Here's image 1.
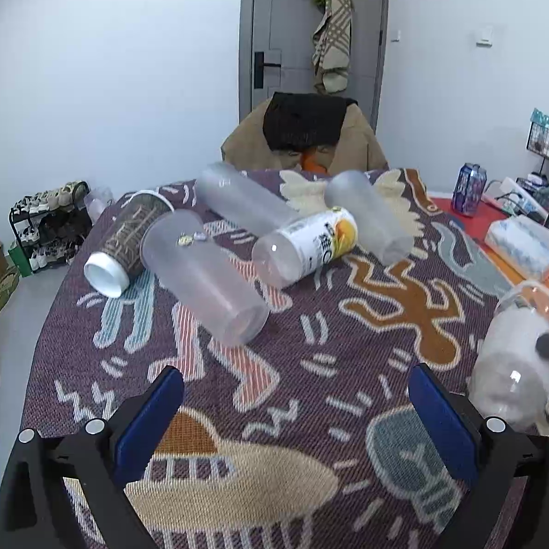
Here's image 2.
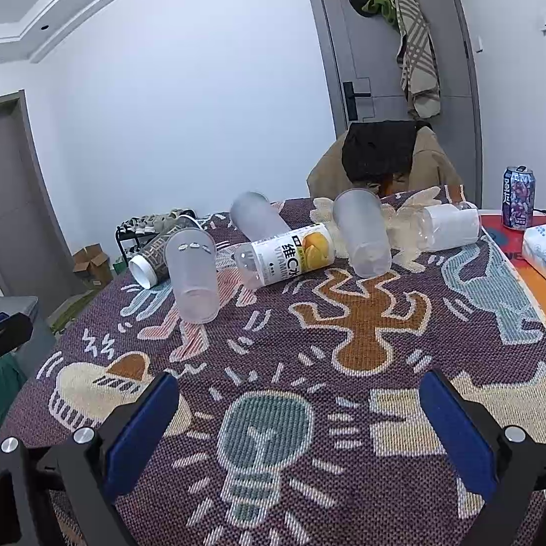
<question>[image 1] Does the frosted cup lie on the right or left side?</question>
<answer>left</answer>
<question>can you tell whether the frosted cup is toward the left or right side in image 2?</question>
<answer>right</answer>
